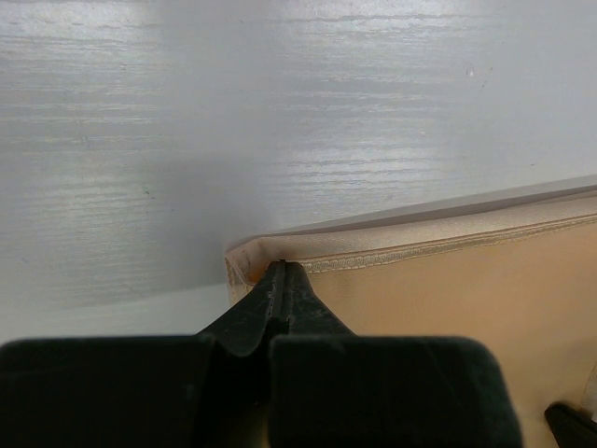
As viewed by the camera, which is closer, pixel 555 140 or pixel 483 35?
pixel 483 35

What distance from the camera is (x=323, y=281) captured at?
160mm

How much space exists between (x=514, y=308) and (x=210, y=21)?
0.666 ft

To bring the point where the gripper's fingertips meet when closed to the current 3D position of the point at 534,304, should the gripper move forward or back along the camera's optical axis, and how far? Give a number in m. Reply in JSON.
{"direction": "forward", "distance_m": 0.055}

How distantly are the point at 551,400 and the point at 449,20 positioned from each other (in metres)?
0.281

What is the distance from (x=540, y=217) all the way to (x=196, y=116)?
0.525ft

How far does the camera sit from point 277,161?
0.130m

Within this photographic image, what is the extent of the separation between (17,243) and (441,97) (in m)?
0.157

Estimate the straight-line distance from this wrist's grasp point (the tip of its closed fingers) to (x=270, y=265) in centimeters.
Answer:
1.3

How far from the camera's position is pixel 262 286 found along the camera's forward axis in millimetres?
112

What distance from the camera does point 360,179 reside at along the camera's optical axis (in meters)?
0.141

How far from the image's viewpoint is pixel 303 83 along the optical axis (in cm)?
11.9

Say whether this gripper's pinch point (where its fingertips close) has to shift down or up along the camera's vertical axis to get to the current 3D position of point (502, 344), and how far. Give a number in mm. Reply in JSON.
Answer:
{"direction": "down", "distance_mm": 53}

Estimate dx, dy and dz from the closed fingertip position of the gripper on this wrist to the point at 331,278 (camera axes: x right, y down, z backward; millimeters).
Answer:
(19, 5, -11)

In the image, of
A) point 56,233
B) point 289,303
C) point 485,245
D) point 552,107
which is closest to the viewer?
point 289,303

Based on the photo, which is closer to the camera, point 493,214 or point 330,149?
point 330,149

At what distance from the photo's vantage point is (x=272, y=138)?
0.411 ft

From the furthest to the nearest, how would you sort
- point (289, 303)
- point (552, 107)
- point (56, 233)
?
1. point (552, 107)
2. point (56, 233)
3. point (289, 303)

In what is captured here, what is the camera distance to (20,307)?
0.440ft

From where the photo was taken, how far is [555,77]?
0.139 metres

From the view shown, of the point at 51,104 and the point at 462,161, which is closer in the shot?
the point at 51,104

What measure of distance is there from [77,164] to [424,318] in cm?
16.7

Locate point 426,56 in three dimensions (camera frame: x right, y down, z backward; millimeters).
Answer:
(43, -59, -124)

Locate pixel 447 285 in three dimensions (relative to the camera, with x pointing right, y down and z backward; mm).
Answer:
(72, 27, -179)

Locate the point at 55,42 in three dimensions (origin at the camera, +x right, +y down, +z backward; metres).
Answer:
(-0.067, -0.051, -0.099)

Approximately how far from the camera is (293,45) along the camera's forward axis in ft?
0.369

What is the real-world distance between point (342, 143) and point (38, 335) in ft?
0.456
